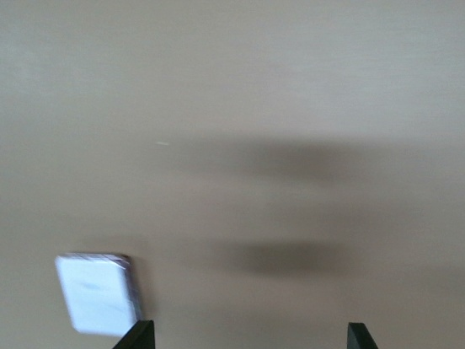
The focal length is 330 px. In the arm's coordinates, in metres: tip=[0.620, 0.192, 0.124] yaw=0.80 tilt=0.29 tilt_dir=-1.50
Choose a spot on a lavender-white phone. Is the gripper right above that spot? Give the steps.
Lavender-white phone: at (98, 292)
Going straight down, the gripper lands at: (289, 232)
Gap right in the image ≈ -0.198 m
Gap up in the image ≈ -0.074 m
Image right, in the arm's axes = (cos(yaw), sin(yaw)) = (cos(0.80), sin(0.80)) = (0.697, 0.717)
Image up, in the arm's axes = (-sin(yaw), cos(yaw)) = (-0.717, 0.697)
Move = gap right × image right + gap up × image up = -0.198 × (0.697, 0.717) + (-0.074) × (-0.717, 0.697) = (-0.085, -0.194) m
New position = tip + move = (0.620, 0.192) + (-0.085, -0.194) = (0.535, -0.002) m
Length of the move = √((-0.085)² + (-0.194)²) = 0.212 m
Lined up (within 0.02 m)? 0.212 ≥ 0.02, so no
